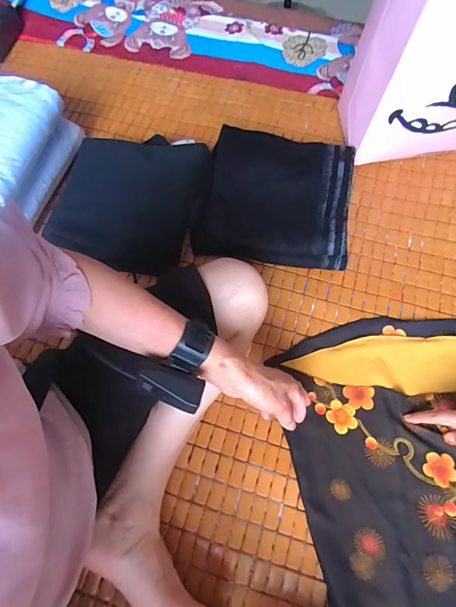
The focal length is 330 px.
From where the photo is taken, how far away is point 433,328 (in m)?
0.537

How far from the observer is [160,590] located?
387 mm

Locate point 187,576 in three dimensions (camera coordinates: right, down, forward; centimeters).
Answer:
(-5.3, 35.9, 43.6)

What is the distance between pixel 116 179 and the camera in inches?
23.44

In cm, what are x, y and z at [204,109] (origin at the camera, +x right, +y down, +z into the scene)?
(-5.1, -41.9, 71.5)

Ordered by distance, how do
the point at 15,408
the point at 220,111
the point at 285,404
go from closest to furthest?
the point at 15,408 < the point at 285,404 < the point at 220,111

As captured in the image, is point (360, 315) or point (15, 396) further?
point (360, 315)

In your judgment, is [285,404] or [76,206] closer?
[285,404]

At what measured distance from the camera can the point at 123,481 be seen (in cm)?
42.8

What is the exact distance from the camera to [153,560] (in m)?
0.401

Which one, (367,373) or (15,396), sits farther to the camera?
(367,373)

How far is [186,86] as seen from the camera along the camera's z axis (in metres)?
0.735

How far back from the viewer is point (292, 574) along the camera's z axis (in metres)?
0.435

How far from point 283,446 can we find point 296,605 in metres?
0.190

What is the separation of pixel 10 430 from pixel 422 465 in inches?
20.17

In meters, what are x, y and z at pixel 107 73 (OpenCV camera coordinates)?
(-0.281, -0.536, 0.772)

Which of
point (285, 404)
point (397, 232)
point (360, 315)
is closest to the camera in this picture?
point (285, 404)

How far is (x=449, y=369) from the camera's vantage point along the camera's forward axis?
51.0 centimetres

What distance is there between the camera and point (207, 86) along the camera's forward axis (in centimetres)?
72.6

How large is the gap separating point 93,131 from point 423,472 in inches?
34.20

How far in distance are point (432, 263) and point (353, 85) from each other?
0.344 metres

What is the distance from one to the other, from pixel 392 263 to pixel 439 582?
0.461 m

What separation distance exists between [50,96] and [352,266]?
618 mm
